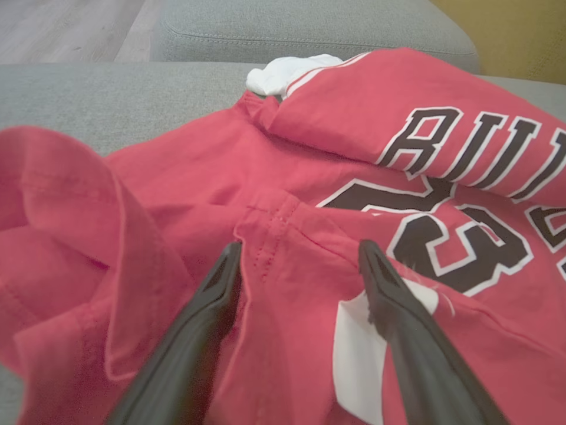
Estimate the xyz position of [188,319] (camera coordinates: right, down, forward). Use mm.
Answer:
(-24, 27, 72)

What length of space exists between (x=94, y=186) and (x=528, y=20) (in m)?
0.657

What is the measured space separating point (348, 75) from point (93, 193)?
14.9cm

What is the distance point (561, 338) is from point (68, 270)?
7.70 inches

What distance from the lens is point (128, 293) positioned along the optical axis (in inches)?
3.27

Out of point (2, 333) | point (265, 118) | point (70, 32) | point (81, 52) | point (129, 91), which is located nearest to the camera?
point (2, 333)

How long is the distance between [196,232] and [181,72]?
19.7cm

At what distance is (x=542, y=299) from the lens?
115mm

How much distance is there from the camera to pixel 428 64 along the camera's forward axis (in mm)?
165

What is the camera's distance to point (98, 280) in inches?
4.20

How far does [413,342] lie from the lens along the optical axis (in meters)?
0.065

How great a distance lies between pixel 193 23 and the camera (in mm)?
411

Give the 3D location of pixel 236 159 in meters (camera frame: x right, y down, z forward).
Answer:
(-0.025, -0.028, 0.159)

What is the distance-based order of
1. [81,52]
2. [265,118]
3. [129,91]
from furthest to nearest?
[81,52] > [129,91] > [265,118]

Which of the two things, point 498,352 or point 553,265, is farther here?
point 553,265

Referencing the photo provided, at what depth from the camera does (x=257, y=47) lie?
1.356ft

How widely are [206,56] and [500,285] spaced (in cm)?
43.0

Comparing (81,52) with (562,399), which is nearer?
(562,399)

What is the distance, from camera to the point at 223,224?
0.360ft

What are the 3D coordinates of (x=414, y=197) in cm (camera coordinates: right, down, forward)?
(7.2, -0.8, 15.3)

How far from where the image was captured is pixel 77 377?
80 mm

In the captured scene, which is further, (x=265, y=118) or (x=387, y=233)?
(x=265, y=118)
